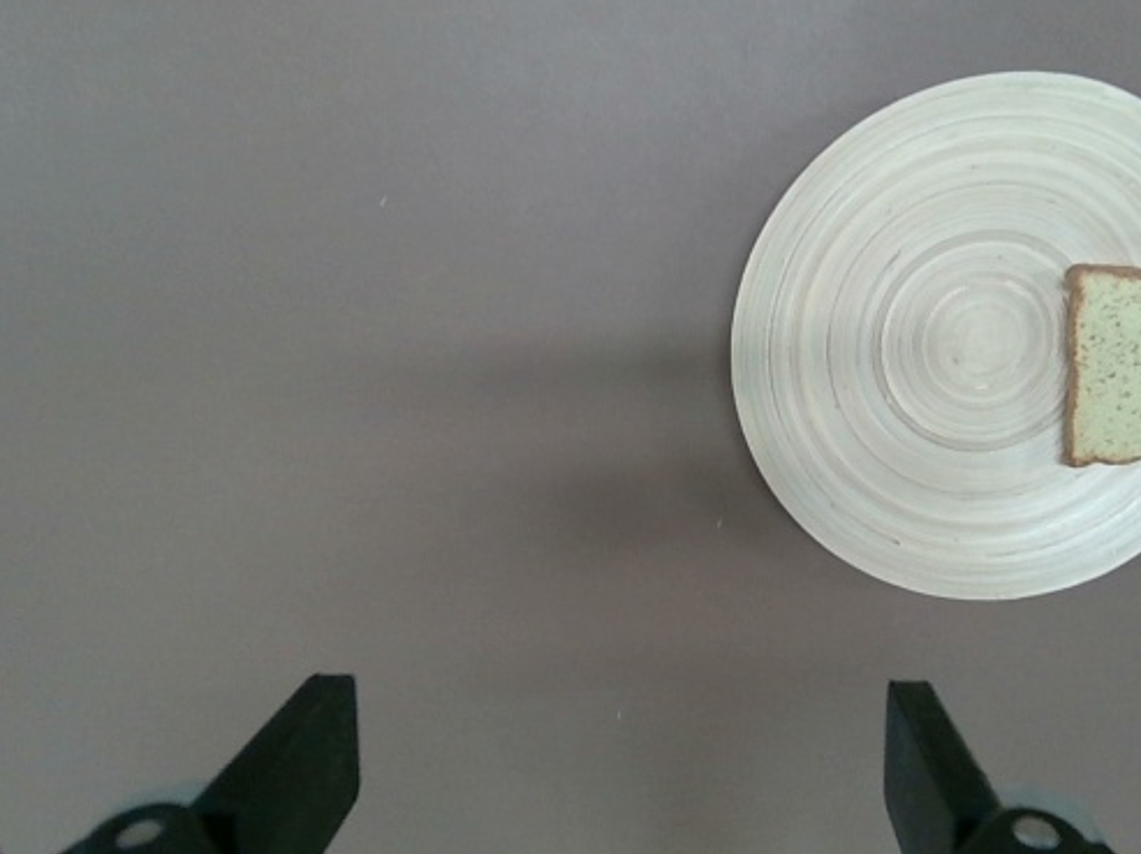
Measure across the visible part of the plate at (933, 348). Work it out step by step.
Physical span ≈ 29.9 cm
Edges: (927, 593), (1051, 75)
Apparent span = √((1051 - 927)² + (593 - 75)²) = 533 px
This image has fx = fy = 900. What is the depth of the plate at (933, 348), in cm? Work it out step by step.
Distance = focal length · physical span / apparent span = 900 · 29.9 / 533 = 50.5 cm
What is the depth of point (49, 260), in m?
0.531
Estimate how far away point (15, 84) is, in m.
0.510
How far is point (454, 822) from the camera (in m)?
0.607
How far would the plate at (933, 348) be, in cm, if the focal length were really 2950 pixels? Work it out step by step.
Distance = focal length · physical span / apparent span = 2950 · 29.9 / 533 = 165.5 cm
